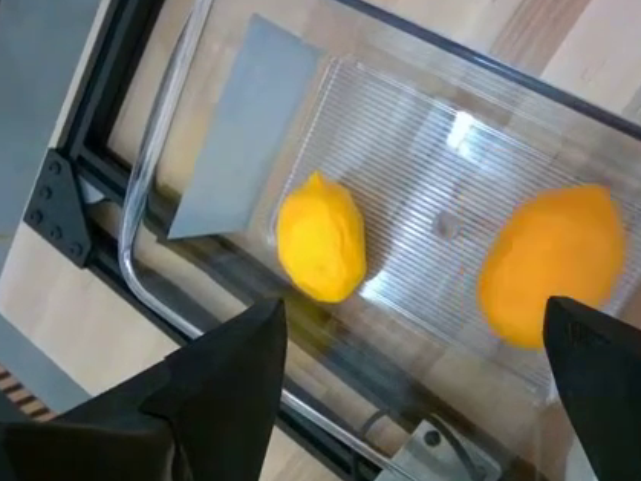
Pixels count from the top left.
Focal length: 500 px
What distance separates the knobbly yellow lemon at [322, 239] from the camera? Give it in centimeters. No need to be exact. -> 26 centimeters
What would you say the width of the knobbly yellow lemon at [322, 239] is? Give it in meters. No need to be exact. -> 0.05 meters
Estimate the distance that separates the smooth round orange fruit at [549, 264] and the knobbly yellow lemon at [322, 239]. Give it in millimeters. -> 112 millimeters
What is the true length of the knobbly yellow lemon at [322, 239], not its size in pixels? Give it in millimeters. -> 70 millimeters
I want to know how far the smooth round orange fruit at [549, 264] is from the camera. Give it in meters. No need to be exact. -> 0.22 meters
